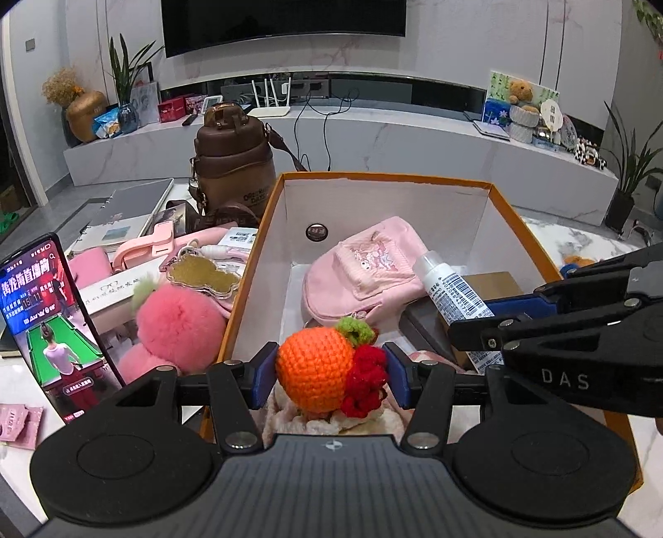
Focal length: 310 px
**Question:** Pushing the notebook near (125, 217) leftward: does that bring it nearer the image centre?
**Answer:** no

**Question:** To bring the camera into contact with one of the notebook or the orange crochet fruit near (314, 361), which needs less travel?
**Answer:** the orange crochet fruit

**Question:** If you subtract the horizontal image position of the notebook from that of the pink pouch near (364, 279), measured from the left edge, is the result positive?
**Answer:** yes

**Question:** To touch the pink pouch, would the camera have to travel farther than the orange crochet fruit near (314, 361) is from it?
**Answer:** yes

